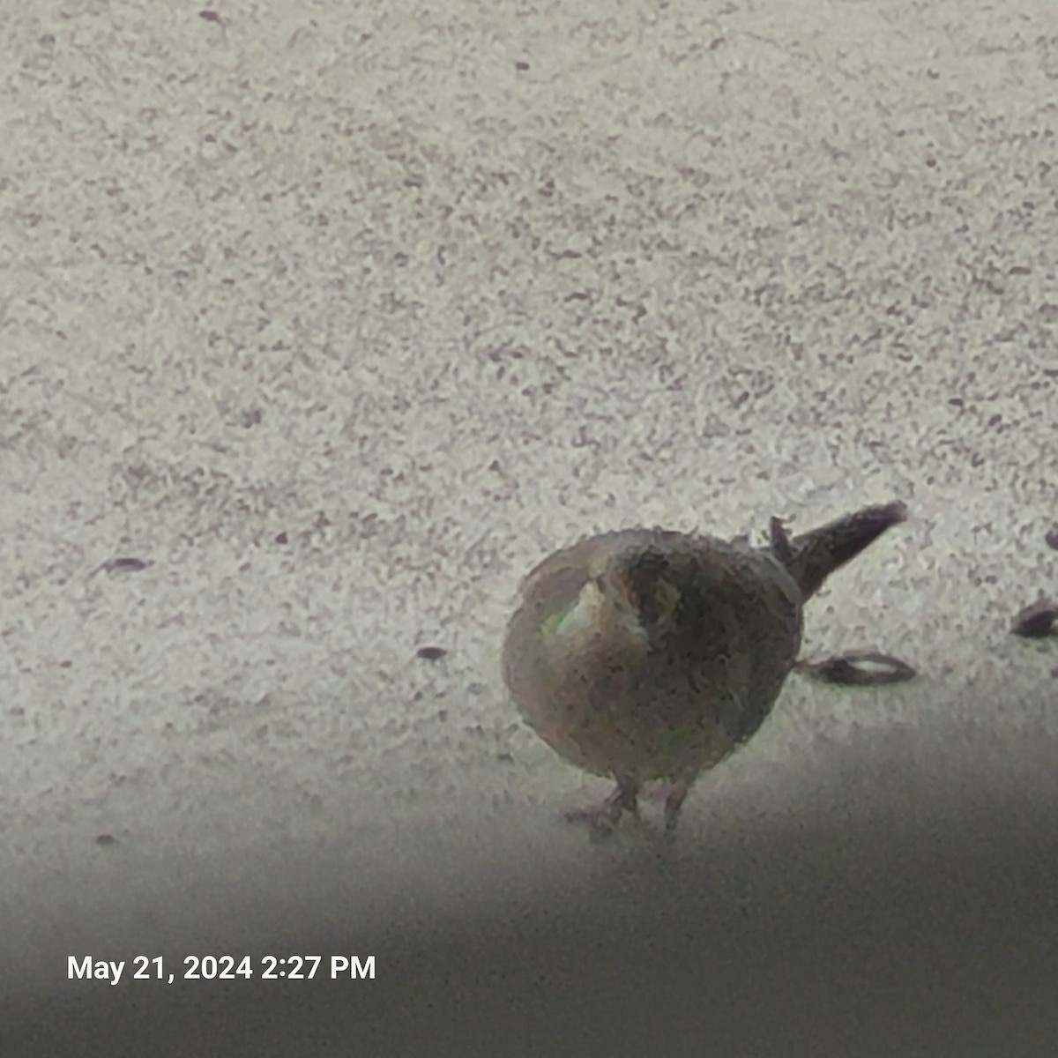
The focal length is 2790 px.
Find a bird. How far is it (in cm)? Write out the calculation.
Location: (666, 647)
Edge pixels: (535, 730), (897, 502)
Span in the image = sqrt((897 - 535)^2 + (730 - 502)^2) = 428 px
Physical span: about 9.5 cm
Distance from the camera = focal length * physical span / span in the image = 2790 * 9.5 / 428 = 61.9 cm
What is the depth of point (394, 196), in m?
0.892
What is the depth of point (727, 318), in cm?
83.8
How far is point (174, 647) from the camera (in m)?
0.702
